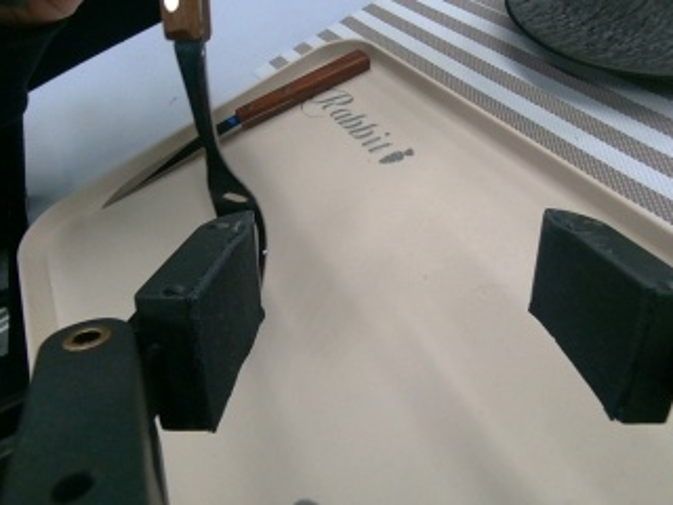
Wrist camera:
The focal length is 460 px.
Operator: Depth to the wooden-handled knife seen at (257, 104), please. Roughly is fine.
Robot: 12 in.
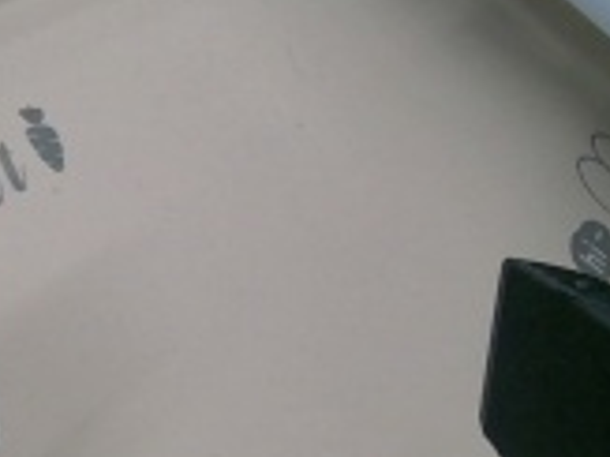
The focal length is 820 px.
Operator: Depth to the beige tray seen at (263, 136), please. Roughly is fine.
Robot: 10 in.
